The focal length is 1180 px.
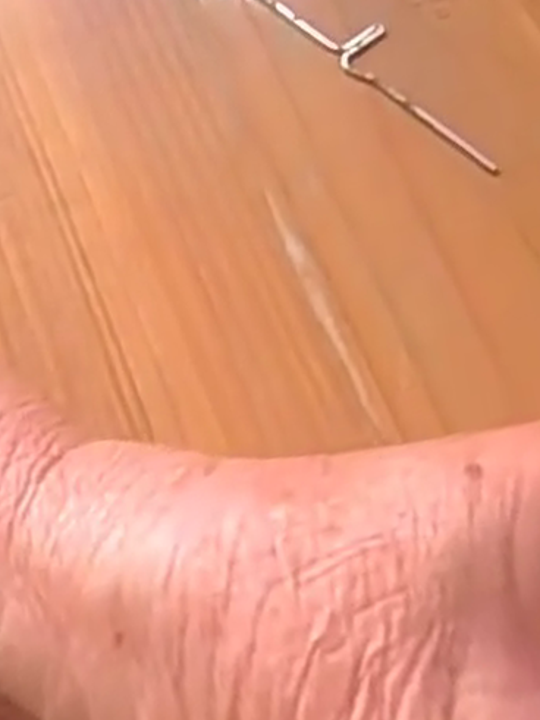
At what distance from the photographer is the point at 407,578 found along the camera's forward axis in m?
0.134

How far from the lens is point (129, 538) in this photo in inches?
5.75

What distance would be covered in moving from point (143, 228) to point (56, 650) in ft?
0.456

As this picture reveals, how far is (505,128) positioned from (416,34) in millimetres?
36

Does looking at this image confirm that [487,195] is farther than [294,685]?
Yes

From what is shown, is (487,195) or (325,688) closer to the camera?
(325,688)

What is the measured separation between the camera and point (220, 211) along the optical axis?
27.0 cm

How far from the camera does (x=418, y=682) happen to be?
129 mm

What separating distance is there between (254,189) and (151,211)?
24 millimetres

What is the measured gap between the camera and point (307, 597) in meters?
0.134

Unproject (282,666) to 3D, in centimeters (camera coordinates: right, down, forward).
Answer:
(0.1, 3.2, 13.1)

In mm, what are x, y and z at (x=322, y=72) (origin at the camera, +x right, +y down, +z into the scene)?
(13, -71, 285)

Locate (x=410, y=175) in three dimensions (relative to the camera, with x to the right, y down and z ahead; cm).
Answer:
(3.3, -4.3, 27.2)

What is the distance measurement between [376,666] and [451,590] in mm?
11

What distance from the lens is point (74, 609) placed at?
14.6cm

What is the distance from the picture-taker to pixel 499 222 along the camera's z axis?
26.7 cm

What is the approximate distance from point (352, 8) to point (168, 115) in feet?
0.186

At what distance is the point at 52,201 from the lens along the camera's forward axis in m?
0.275

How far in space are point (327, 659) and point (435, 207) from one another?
0.156 metres

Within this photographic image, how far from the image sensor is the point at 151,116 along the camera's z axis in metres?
0.281
